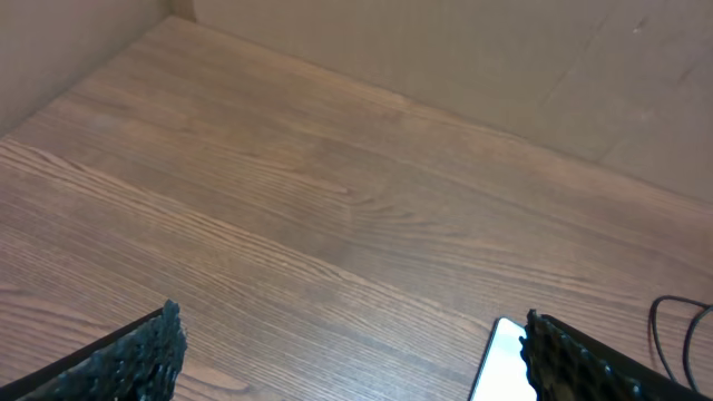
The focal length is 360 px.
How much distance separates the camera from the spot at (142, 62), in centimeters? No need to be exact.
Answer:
The depth is 62 centimeters.
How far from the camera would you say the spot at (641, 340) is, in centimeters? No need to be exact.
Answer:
I'd estimate 47 centimeters.
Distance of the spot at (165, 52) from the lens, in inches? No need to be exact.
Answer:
Around 25 inches.
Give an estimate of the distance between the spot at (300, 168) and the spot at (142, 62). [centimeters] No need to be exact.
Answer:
My estimate is 35 centimeters.
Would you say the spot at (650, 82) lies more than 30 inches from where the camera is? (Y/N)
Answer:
N.
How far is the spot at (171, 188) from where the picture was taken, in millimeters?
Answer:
I'd say 490 millimeters.
